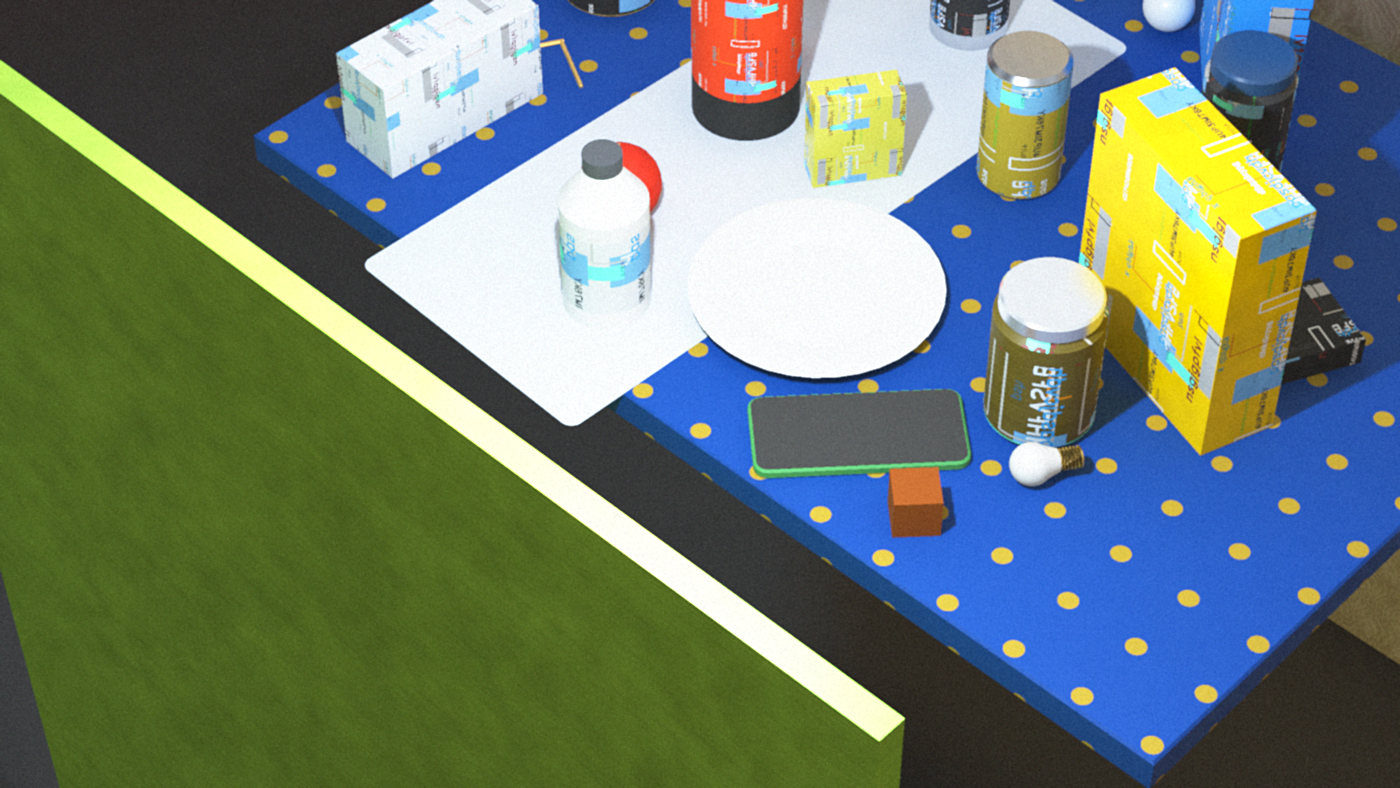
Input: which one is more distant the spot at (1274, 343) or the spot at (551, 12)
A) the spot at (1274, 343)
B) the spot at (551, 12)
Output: B) the spot at (551, 12)
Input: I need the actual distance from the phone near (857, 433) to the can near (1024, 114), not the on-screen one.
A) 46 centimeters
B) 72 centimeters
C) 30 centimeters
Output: C) 30 centimeters
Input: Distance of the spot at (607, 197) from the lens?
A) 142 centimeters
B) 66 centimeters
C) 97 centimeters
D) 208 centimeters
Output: D) 208 centimeters
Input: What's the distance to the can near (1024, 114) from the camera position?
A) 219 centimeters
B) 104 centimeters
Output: A) 219 centimeters
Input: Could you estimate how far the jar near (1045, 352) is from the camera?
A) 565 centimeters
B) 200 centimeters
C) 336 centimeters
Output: B) 200 centimeters
